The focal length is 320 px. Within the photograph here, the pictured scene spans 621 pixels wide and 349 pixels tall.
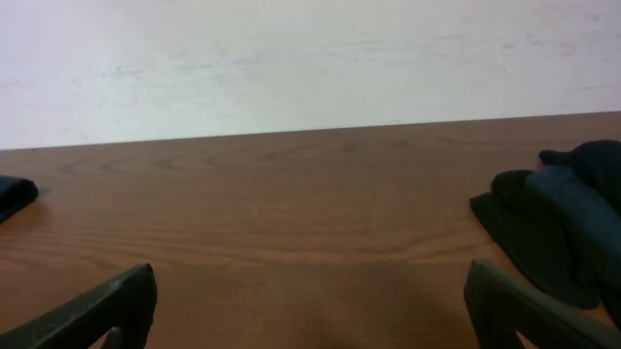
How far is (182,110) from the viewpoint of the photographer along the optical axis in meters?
0.600

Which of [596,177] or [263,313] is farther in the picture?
[596,177]

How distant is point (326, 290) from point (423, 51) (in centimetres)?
41.3

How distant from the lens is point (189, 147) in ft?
1.938

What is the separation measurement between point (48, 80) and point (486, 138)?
0.796 metres

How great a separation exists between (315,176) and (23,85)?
0.606 m

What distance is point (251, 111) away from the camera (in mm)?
588

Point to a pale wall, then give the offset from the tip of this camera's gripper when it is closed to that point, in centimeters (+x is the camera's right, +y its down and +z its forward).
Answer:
[310, 58], offset (0.6, -22.8, 43.6)

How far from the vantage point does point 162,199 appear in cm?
45.0

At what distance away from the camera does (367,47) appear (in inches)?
20.18

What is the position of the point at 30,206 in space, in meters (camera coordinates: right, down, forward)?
(-0.422, 0.050, 0.475)

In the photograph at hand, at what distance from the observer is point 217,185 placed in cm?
46.5

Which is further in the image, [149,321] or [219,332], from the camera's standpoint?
[219,332]

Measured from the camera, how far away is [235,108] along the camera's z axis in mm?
589

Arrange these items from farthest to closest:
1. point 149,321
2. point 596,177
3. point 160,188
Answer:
1. point 160,188
2. point 596,177
3. point 149,321

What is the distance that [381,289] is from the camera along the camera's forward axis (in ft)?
0.934

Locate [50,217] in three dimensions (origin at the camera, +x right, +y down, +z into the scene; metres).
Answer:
(-0.365, 0.063, 0.443)

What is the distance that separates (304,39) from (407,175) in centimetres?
27.8
